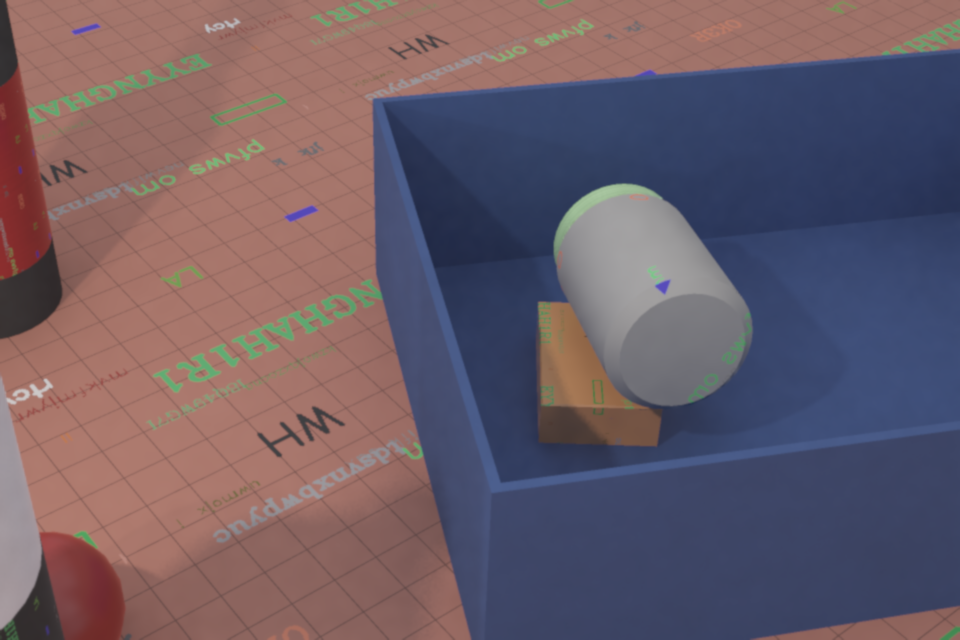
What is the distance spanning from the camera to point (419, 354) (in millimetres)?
721

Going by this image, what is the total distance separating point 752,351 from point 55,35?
582 mm

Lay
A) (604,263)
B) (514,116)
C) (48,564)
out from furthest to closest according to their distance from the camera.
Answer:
(514,116)
(604,263)
(48,564)

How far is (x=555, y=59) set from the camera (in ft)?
3.516

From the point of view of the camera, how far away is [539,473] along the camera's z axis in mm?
738

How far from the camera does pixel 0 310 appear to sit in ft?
2.619

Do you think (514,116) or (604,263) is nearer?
(604,263)

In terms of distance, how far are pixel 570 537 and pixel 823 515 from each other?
112mm

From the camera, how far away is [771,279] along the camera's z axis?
2.849 ft

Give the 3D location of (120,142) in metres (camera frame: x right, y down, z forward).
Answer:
(-0.239, -0.118, 0.968)

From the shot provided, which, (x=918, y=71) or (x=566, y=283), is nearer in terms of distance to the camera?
(x=566, y=283)

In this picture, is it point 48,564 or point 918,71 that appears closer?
point 48,564

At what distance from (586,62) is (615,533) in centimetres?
54.9

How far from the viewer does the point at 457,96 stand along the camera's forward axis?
0.795 m

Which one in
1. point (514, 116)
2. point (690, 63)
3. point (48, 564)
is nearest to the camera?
point (48, 564)

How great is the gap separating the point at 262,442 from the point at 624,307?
206mm

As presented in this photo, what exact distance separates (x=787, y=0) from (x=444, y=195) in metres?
0.454

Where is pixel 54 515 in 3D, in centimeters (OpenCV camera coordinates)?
(-20.8, 9.5, 71.0)

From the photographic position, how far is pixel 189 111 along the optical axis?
100.1 cm

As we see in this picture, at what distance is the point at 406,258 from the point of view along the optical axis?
0.728 metres

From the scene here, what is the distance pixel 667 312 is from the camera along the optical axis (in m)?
0.680

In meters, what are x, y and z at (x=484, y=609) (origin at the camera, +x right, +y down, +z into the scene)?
(0.002, 0.122, 0.613)

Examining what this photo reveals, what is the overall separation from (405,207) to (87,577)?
232 millimetres
